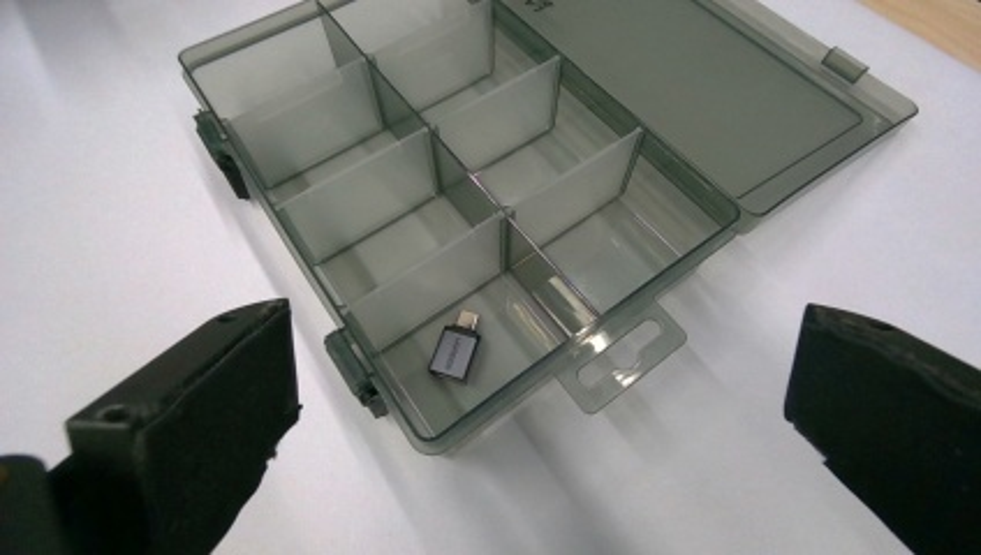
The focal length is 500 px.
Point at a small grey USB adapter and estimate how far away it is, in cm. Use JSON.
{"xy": [454, 352], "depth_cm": 18.4}
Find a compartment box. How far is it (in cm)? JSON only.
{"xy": [475, 183], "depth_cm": 17.9}
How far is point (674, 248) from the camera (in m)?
0.209
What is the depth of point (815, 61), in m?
0.256
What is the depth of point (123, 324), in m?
0.200
